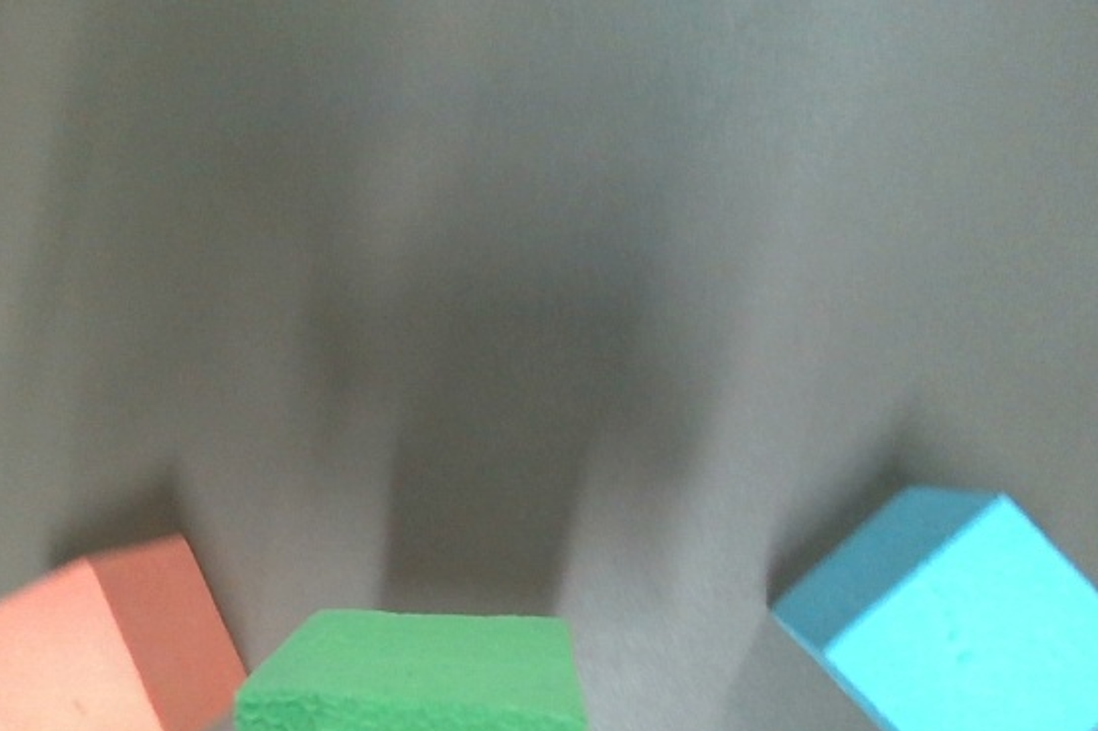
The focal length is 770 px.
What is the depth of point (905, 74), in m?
0.242
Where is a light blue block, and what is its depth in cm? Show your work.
Location: (946, 613)
Edges: (878, 723), (1057, 553)
Size in the image = √((1057 − 878)² + (723 − 553)²) = 247 px
Physical size ≈ 6.1 cm
Distance from the camera = focal length × physical size / size in the image = 770 × 6.1 / 247 = 19.0 cm
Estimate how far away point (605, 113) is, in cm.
25.5
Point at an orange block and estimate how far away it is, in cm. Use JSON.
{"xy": [85, 676], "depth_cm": 22.4}
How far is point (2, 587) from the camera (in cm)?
29.0
